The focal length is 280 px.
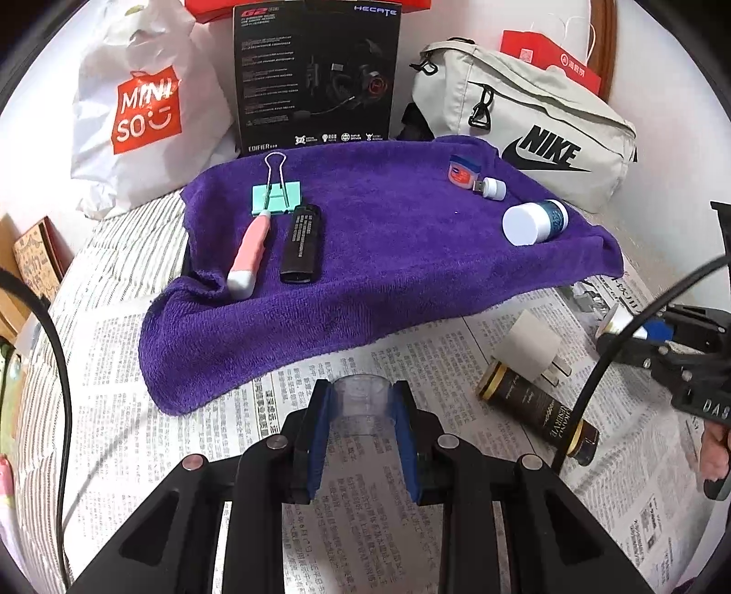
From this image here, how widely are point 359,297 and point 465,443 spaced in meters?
0.076

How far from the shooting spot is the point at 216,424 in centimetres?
11.3

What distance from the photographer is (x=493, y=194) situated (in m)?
0.249

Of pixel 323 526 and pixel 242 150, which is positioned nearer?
pixel 323 526

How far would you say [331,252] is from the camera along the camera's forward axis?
185mm

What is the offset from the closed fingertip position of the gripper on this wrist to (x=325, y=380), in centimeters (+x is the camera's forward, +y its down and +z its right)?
(-1.2, -0.7, -1.5)

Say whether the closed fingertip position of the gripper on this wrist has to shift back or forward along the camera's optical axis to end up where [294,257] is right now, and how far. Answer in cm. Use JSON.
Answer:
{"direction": "forward", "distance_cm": 3.4}

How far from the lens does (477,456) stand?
7.0 cm

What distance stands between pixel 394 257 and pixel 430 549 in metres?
0.169

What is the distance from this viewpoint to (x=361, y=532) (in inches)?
3.41

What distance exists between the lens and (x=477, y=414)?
0.403 feet

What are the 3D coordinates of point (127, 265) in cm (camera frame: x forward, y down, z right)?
(18.5, -4.7, -21.0)

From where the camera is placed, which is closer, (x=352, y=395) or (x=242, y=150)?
(x=352, y=395)

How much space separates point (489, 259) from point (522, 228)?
0.090 meters

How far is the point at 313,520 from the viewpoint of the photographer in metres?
0.090

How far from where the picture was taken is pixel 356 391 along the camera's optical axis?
113 millimetres

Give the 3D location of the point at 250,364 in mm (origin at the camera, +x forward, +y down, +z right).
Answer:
(124, 22, -52)

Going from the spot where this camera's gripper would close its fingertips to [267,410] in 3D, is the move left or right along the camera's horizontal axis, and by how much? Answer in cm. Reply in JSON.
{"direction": "left", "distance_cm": 4.3}

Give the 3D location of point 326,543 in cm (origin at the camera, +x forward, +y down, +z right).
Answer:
(8.3, 8.9, -1.3)

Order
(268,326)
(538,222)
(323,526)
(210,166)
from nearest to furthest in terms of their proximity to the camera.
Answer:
1. (323,526)
2. (268,326)
3. (538,222)
4. (210,166)

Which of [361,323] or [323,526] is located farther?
[361,323]

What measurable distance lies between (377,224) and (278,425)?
0.160m

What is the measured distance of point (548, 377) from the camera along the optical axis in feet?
0.420

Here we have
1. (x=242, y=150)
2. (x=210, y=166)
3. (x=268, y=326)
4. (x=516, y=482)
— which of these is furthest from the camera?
(x=242, y=150)

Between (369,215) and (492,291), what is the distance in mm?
116

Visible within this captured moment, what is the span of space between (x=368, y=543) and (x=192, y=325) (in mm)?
115

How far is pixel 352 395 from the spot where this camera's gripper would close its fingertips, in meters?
0.019
